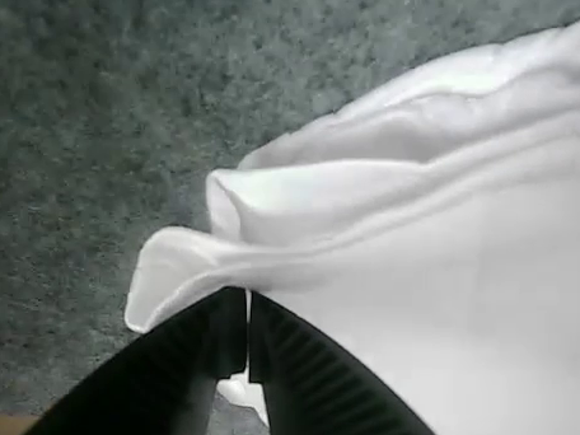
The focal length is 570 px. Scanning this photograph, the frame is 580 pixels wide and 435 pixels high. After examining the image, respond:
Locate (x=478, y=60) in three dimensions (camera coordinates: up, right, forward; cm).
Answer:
(3.3, 4.0, 12.1)

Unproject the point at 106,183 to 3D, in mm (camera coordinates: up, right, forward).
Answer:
(9, -48, 148)

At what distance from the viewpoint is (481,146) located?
12.8cm

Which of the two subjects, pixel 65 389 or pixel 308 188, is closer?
pixel 308 188

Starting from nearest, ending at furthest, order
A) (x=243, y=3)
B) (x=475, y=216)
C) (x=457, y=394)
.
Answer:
(x=243, y=3) → (x=475, y=216) → (x=457, y=394)

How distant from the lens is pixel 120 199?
0.151 meters

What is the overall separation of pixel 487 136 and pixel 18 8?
0.105 m

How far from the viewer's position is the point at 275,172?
0.136 m

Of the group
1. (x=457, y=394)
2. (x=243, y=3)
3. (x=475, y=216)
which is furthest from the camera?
(x=457, y=394)

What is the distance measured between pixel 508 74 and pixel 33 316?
0.152 meters

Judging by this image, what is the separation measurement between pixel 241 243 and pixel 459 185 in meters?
0.056

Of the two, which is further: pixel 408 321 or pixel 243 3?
pixel 408 321

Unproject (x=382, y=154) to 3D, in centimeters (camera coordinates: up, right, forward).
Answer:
(1.4, 2.1, 13.0)

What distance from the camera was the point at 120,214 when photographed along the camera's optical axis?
0.154 meters

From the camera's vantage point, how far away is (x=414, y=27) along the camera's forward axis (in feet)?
0.390

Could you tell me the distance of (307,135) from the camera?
0.133m

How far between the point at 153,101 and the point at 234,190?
0.094ft

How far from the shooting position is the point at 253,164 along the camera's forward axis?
13.9cm

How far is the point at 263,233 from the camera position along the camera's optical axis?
0.477 feet

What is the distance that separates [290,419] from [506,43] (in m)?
0.086

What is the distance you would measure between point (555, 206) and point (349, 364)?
0.066m

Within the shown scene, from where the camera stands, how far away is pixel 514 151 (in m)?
0.128
